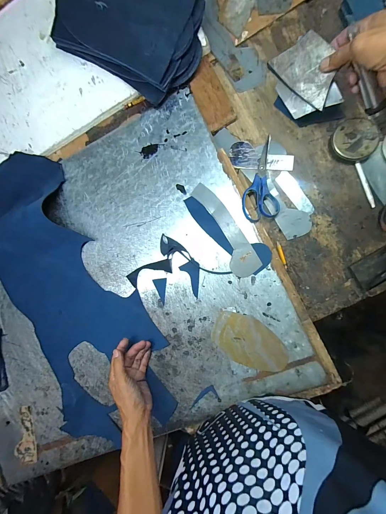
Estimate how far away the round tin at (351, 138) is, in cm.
43.3
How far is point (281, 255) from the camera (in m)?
0.462
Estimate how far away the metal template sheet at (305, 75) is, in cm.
37.7
